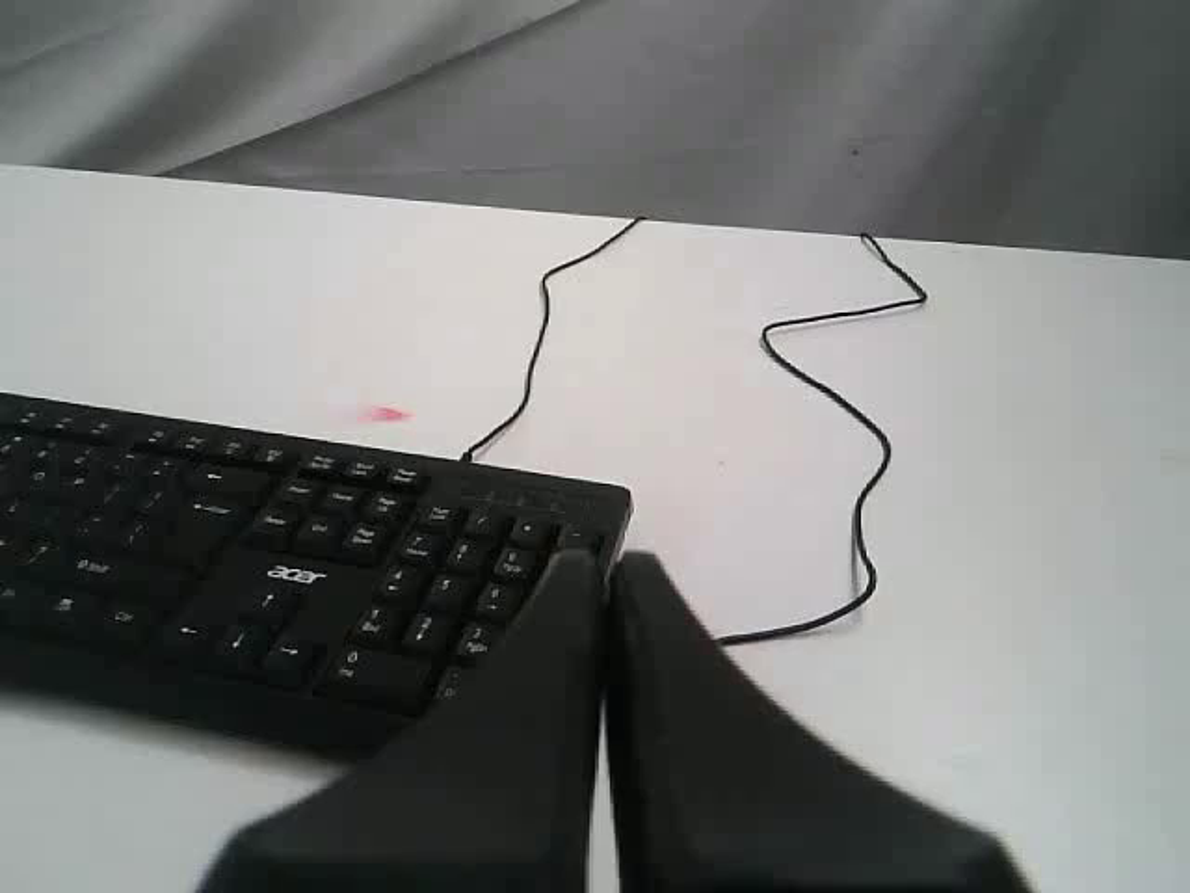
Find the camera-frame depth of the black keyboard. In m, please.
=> 0.325
